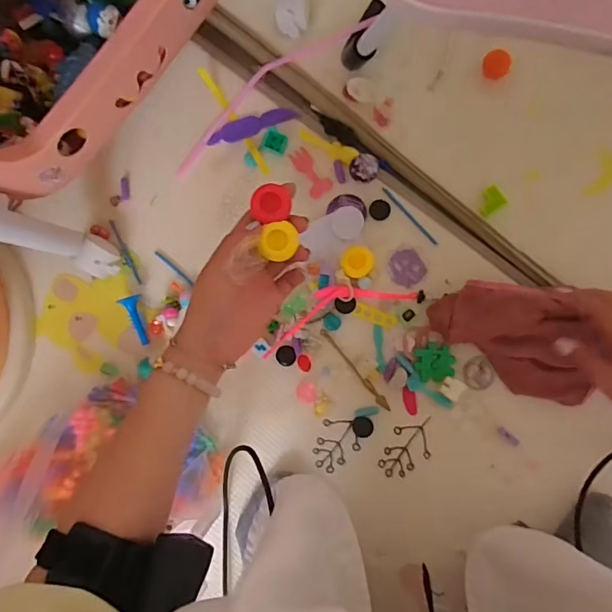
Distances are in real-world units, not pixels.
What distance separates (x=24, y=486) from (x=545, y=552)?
1.495 feet

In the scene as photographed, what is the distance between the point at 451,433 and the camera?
1.588 feet

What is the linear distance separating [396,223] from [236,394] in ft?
0.806

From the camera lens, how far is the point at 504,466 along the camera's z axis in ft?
1.555

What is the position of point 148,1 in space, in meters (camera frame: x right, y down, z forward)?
(-0.118, -0.227, 0.358)

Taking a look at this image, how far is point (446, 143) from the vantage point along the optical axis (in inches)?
19.45

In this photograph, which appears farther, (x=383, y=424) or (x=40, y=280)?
(x=40, y=280)

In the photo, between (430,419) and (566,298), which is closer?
(566,298)

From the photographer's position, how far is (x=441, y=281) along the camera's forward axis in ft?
1.583

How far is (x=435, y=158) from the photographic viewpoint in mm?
498

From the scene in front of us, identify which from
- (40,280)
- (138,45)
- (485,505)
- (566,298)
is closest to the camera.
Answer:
(138,45)

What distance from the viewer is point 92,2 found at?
0.392 meters

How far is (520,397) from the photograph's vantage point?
47.2 centimetres

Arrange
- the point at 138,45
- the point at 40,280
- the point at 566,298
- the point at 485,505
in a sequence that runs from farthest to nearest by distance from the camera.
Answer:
the point at 40,280 → the point at 485,505 → the point at 566,298 → the point at 138,45

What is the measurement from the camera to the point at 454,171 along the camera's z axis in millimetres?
499

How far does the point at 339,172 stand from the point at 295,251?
158 mm

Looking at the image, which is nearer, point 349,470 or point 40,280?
point 349,470

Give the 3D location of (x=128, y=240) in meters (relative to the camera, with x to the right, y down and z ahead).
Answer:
(-0.194, -0.072, 0.526)

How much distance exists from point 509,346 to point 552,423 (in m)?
0.084

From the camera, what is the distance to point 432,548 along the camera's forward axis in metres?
0.478

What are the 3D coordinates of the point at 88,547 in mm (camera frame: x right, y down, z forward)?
(-134, 148, 295)

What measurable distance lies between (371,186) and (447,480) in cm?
30.7

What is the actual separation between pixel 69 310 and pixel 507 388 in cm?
47.1
